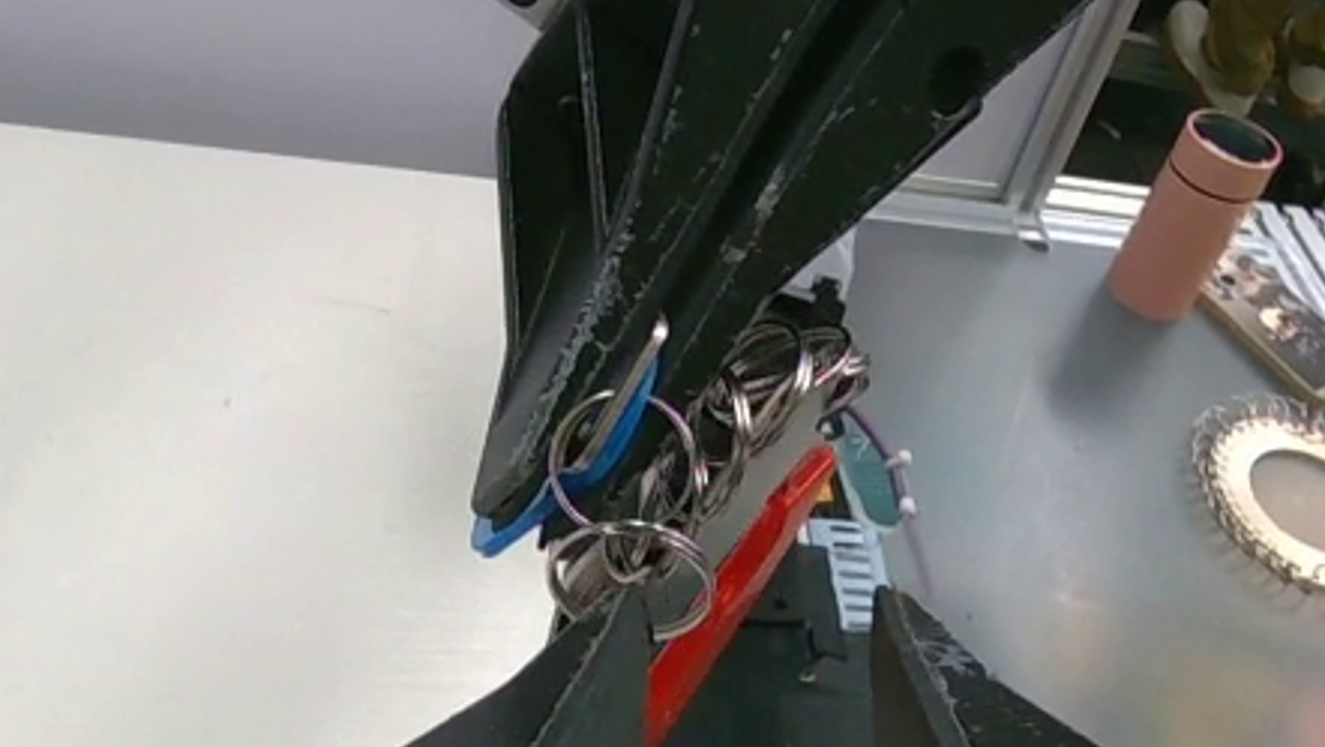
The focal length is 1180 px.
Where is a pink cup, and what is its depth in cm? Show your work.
Position in the image: (1194, 214)
Edges: (1134, 314), (1244, 121)
Apparent size = sqrt((1244 - 1134)**2 + (314 - 121)**2) = 222 px
Physical size ~ 14.6 cm
Distance from the camera = focal length * physical size / apparent size = 1180 * 14.6 / 222 = 77.6 cm
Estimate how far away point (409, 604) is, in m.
0.556
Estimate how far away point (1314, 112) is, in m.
2.368
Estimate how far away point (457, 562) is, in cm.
57.8
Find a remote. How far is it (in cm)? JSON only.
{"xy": [1287, 325], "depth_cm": 84.6}
